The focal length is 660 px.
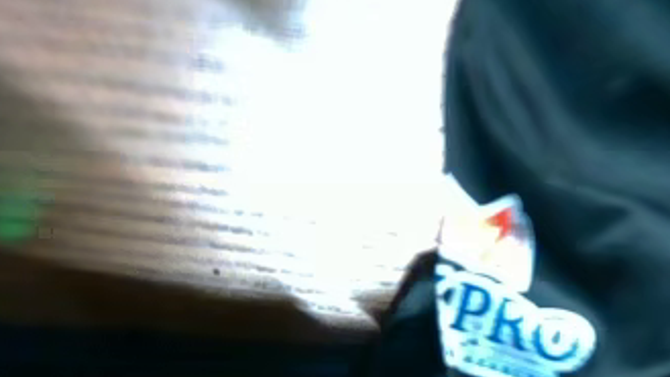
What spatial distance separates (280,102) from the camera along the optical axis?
155 millimetres

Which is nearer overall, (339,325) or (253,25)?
(253,25)

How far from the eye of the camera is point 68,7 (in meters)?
0.148

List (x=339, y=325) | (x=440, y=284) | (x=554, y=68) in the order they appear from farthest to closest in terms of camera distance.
1. (x=339, y=325)
2. (x=440, y=284)
3. (x=554, y=68)

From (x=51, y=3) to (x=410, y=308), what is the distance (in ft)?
0.354

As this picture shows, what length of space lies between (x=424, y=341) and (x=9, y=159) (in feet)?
0.357

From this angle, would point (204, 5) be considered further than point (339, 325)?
No

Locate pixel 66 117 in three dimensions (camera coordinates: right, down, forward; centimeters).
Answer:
(-5.9, -1.5, 16.2)

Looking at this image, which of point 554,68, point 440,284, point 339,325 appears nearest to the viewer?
point 554,68

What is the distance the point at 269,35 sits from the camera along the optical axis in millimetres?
147

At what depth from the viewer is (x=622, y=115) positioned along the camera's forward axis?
14.3cm

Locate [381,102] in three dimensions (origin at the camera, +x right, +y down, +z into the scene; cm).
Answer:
(1.1, -1.9, 15.3)

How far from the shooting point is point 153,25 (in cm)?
14.8

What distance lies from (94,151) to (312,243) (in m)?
0.055

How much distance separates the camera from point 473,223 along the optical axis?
0.516 ft

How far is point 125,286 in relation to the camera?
18.8 centimetres

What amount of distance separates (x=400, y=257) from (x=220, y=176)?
49 mm

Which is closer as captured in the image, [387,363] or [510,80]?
[510,80]

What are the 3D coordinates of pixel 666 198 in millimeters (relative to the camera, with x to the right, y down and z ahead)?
(79, 2, 148)

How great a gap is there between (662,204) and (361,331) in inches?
3.56

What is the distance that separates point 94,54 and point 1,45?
0.062 ft

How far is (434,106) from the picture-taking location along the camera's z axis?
15.2cm

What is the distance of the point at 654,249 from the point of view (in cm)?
15.4
